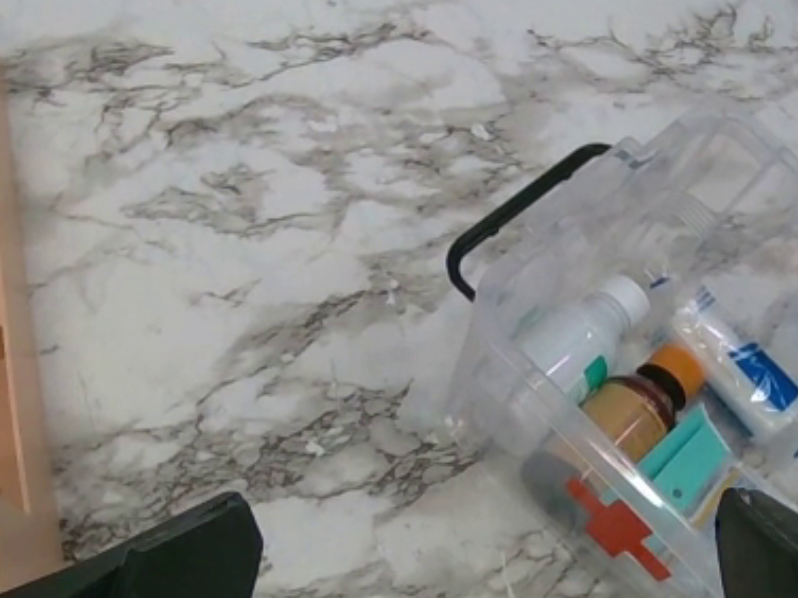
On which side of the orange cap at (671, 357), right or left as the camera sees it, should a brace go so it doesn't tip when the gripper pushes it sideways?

right

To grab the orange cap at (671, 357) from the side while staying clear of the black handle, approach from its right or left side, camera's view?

right

